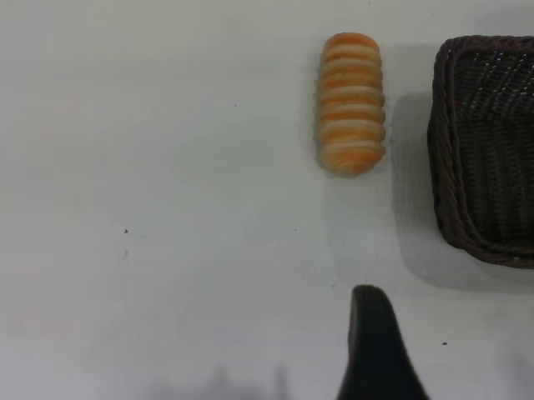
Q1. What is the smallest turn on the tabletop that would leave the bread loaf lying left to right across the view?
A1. 88°.

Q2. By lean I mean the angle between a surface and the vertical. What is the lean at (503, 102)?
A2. 13°.

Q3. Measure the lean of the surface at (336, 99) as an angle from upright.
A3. 63°.

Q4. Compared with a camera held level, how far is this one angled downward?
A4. 70°.

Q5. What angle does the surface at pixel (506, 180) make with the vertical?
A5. 87°.

